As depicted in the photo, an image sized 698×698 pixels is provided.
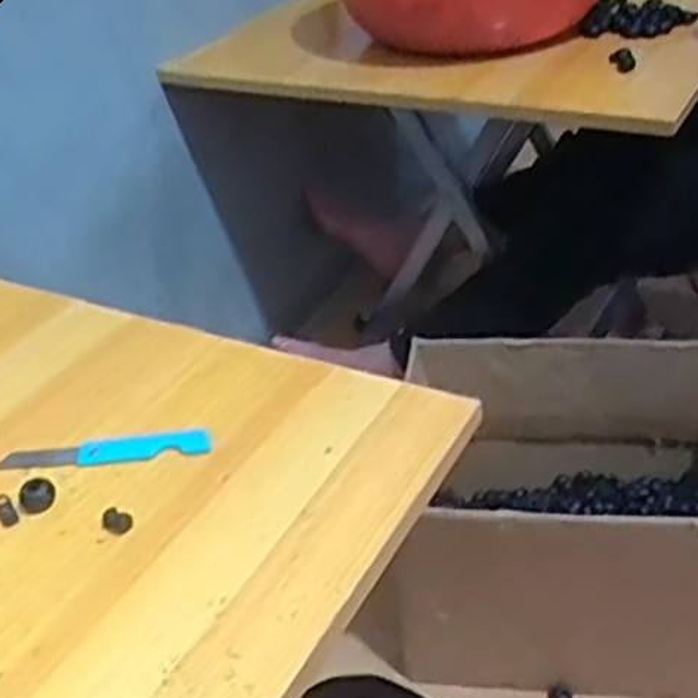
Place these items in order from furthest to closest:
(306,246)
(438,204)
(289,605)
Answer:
(306,246) → (438,204) → (289,605)

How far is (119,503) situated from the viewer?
18.68 inches

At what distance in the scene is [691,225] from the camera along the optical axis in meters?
1.065

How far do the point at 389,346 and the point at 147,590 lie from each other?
77.9cm

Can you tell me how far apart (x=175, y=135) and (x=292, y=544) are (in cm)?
78.0

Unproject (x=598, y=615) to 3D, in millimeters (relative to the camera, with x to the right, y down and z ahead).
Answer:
(225, 241, 850)

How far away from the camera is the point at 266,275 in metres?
1.348

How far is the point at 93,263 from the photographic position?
1.096 meters

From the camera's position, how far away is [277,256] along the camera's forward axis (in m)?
1.346

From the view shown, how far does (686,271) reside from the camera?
3.832 ft

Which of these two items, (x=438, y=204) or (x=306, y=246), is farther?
(x=306, y=246)

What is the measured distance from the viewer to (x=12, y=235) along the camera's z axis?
979 mm

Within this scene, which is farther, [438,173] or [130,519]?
[438,173]

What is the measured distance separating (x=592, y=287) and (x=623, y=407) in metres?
0.329

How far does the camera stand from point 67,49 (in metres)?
0.950

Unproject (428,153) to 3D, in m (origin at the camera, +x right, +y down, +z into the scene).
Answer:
(0.097, -0.240, 1.126)

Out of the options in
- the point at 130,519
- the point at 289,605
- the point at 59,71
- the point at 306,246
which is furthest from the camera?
the point at 306,246

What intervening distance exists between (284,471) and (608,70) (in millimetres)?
651

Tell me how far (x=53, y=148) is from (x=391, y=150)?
41.7 centimetres

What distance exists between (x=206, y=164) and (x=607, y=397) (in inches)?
22.15

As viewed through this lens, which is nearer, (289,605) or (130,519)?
(289,605)

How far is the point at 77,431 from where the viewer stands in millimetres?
531

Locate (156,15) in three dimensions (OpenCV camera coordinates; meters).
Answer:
(-0.220, -0.381, 1.039)
